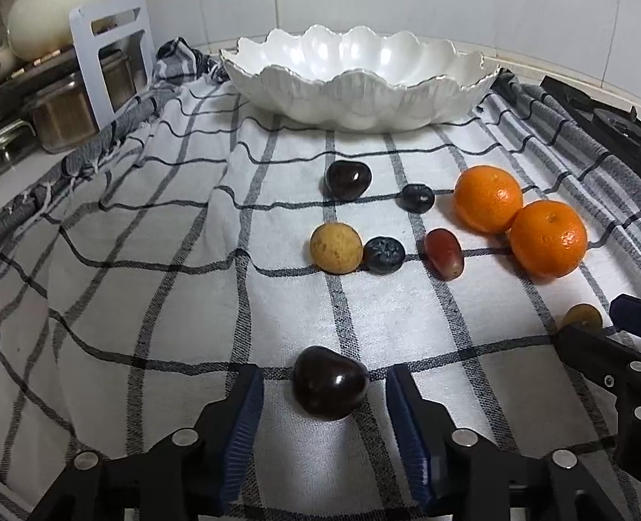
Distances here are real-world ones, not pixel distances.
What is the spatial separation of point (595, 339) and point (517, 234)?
0.252ft

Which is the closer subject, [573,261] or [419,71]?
[573,261]

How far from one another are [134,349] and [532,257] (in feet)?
0.693

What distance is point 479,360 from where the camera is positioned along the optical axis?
14.1 centimetres

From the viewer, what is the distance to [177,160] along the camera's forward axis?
11.00 inches

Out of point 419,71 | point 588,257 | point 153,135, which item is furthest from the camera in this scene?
point 419,71

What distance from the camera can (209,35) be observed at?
42.0 centimetres

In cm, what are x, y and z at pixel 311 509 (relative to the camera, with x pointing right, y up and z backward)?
(-0.4, -8.7, -10.0)

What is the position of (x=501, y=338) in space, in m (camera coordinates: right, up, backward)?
(0.088, -0.037, -0.149)

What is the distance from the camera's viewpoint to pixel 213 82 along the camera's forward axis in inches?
16.82

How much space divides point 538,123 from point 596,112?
0.085m

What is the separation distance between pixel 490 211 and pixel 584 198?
0.381ft

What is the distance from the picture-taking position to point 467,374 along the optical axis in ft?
0.449

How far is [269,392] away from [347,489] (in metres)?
0.051

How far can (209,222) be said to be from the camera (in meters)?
0.202

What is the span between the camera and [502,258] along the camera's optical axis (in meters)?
0.186

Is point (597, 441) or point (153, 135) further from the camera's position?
point (153, 135)

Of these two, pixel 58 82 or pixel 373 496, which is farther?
pixel 58 82

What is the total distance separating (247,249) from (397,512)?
150mm

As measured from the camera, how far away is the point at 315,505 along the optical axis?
0.331ft

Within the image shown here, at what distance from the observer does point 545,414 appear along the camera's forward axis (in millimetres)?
119

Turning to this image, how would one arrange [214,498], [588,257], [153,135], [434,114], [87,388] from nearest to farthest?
[214,498] < [87,388] < [588,257] < [434,114] < [153,135]

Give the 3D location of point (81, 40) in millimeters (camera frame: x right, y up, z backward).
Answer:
(-239, 227, -234)
